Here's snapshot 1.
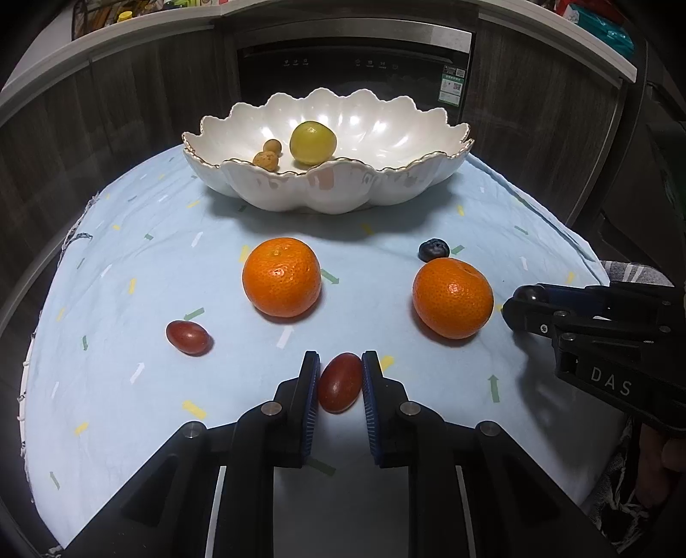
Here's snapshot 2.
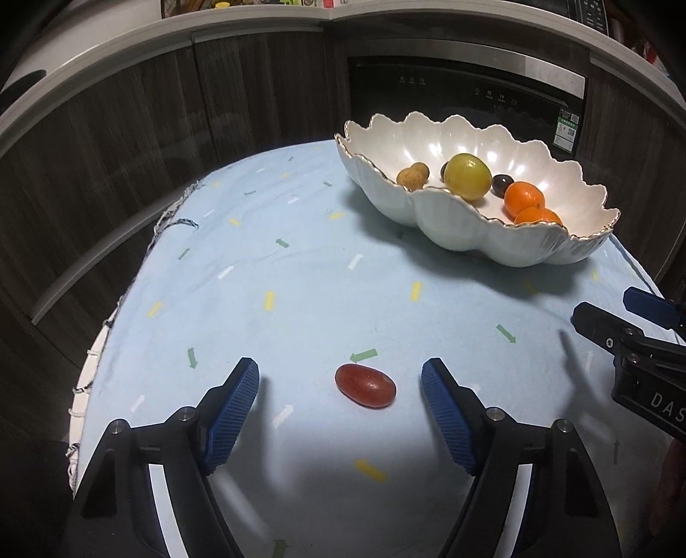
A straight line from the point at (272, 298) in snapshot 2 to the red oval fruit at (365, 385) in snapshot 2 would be 0.087 meters long.
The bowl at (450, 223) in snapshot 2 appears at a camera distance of 0.135 meters.
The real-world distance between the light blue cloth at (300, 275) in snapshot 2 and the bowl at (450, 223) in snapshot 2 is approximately 0.104 meters.
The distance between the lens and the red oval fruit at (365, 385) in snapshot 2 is 0.113 meters.
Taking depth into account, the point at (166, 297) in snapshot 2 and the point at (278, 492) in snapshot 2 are 0.160 meters apart.
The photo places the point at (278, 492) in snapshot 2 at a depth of 0.090 meters.
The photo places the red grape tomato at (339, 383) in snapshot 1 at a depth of 0.108 meters.
